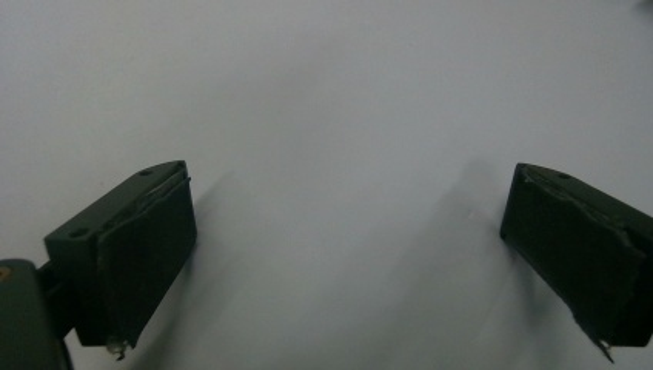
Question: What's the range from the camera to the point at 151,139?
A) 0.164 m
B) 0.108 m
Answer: B

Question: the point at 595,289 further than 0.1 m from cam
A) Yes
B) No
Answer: B

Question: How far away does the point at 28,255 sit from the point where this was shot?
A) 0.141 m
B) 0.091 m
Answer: B

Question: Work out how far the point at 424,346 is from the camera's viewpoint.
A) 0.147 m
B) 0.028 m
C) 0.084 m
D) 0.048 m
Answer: C

